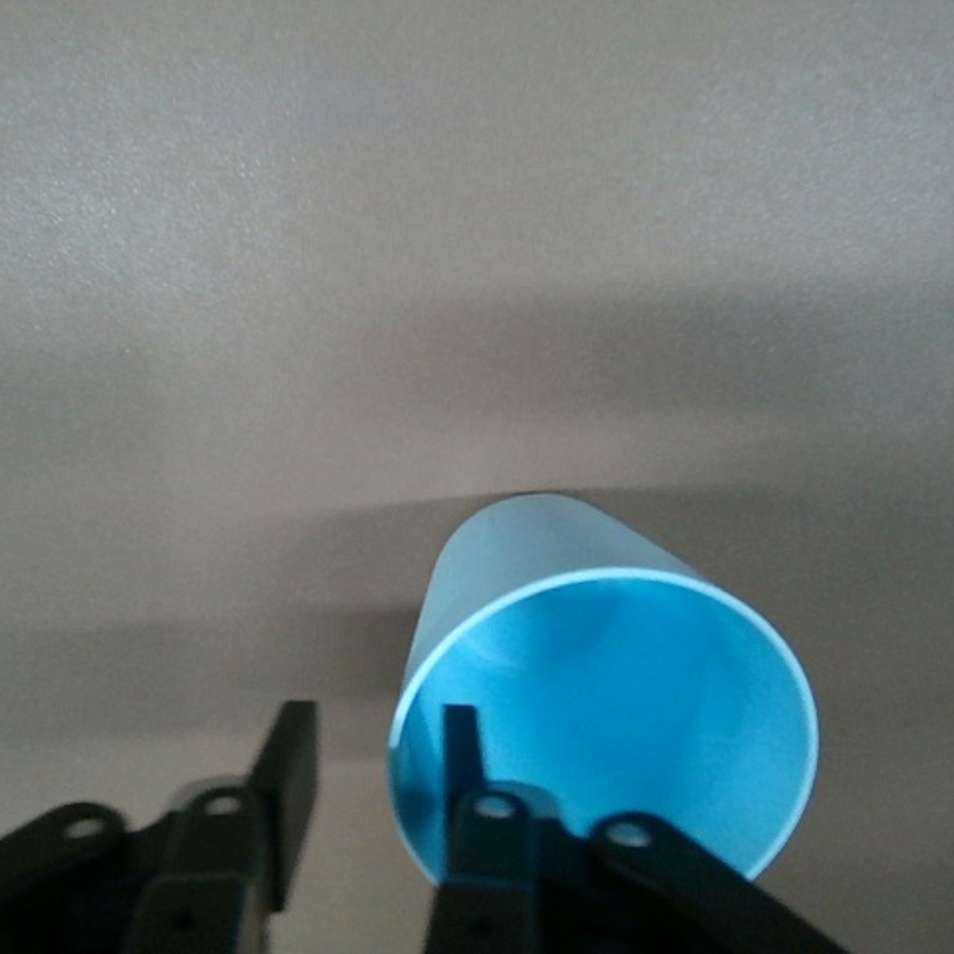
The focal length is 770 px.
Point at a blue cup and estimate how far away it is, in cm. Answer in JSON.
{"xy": [629, 686], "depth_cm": 19.4}
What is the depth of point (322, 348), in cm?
19.9
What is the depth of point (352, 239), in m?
0.192
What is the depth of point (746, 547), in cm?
21.4
